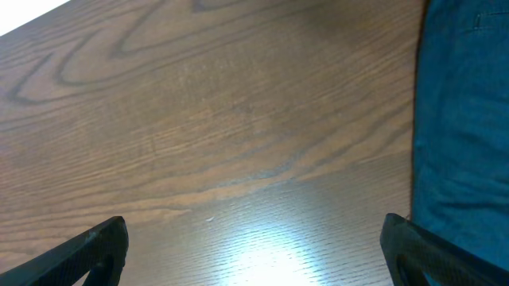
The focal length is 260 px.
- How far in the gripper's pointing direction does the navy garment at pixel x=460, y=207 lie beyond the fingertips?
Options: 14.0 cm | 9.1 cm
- 14.0 cm
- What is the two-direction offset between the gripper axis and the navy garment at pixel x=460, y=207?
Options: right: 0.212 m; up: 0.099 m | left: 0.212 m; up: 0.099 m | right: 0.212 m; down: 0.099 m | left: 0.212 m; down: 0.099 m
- right: 0.212 m; down: 0.099 m
